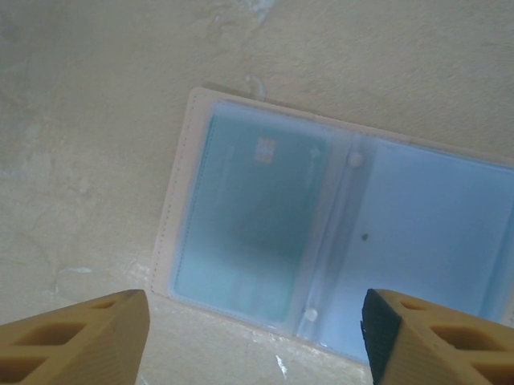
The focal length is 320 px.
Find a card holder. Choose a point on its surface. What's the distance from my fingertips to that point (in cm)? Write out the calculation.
Where the fingertips would meet: at (257, 304), depth: about 9.4 cm
Card holder: at (174, 224), depth: about 15.6 cm
Ahead = object depth - fingertip depth = 15.6 - 9.4 = 6.2 cm
Right of the fingertips: about -4.0 cm
Down from the fingertips: about -1.7 cm
Straight-line distance = sqrt(ahead^2 + right^2 + down^2) = sqrt(6.2^2 + (-4.0)^2 + (-1.7)^2) = 7.6 cm
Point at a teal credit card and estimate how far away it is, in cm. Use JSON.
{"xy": [242, 216], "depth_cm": 14.8}
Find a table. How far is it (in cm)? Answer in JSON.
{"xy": [87, 96], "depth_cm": 16.6}
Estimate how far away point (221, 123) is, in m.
0.15
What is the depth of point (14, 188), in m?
0.18
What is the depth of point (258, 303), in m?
0.15
